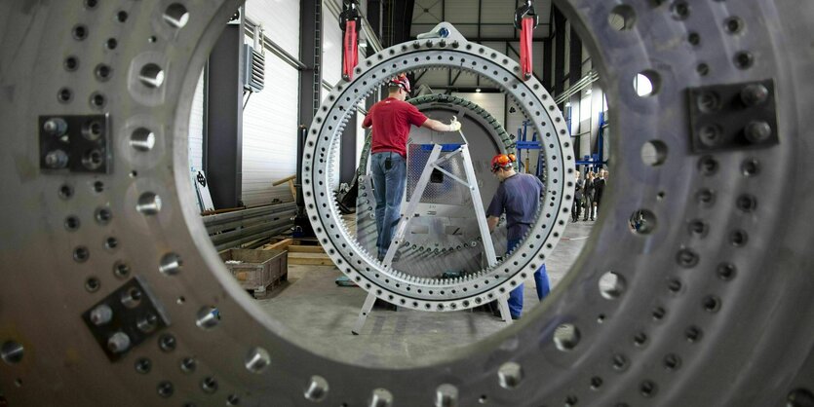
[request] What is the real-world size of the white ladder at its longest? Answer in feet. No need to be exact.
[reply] About 7 ft
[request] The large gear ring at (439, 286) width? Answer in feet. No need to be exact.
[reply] About 7 ft
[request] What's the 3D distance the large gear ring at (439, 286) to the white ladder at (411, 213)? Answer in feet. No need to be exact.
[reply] About 3 ft
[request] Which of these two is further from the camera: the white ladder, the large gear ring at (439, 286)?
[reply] The white ladder
